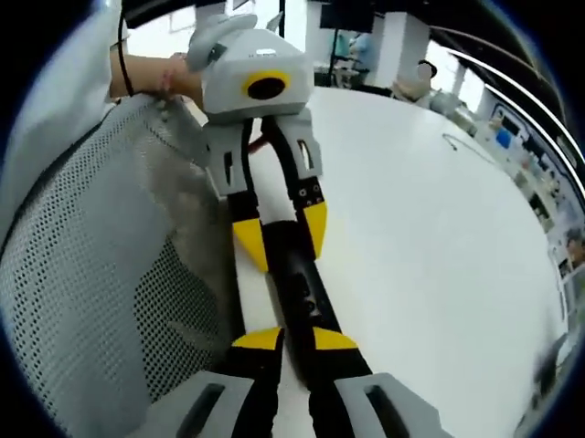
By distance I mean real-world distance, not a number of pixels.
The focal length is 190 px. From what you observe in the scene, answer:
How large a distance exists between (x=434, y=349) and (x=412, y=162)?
1.036 ft

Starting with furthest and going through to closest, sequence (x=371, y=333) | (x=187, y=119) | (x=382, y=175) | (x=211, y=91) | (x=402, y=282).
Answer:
(x=382, y=175) → (x=187, y=119) → (x=402, y=282) → (x=371, y=333) → (x=211, y=91)

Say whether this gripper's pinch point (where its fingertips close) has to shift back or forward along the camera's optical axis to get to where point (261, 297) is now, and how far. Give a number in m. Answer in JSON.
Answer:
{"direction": "forward", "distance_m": 0.026}

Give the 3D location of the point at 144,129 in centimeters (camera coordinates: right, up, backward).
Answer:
(-15.1, 10.7, -13.0)

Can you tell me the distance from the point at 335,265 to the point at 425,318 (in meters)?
0.108

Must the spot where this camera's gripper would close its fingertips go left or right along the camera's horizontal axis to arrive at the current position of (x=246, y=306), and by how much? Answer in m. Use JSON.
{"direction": "left", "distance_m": 0.050}

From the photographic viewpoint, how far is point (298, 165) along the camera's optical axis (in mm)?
150

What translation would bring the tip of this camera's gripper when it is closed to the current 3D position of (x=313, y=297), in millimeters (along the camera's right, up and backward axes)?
(3, 8, -12)

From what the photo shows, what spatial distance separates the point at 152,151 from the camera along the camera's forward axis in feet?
0.480

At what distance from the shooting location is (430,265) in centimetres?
17.6

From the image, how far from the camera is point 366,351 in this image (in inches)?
5.07

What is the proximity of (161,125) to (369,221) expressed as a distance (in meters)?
0.262

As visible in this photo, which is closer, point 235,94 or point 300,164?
point 235,94

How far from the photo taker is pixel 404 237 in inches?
7.72

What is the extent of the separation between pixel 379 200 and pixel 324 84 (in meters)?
2.216

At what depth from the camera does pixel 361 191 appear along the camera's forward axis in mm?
236

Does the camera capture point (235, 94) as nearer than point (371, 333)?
Yes

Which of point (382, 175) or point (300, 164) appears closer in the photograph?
point (300, 164)

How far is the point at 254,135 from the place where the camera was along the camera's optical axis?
0.317 meters

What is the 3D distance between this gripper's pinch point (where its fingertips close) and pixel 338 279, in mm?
51

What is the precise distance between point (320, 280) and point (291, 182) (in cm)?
8.5

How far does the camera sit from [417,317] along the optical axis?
5.67 inches

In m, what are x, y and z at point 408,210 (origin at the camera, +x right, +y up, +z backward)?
(0.151, 0.032, -0.222)

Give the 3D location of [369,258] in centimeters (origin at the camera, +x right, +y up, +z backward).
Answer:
(7.5, -2.4, -17.9)

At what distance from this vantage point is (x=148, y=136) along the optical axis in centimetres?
13.8

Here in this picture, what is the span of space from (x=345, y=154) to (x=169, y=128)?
0.259 metres

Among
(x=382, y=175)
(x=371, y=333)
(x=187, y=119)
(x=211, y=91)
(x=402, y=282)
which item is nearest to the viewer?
(x=211, y=91)
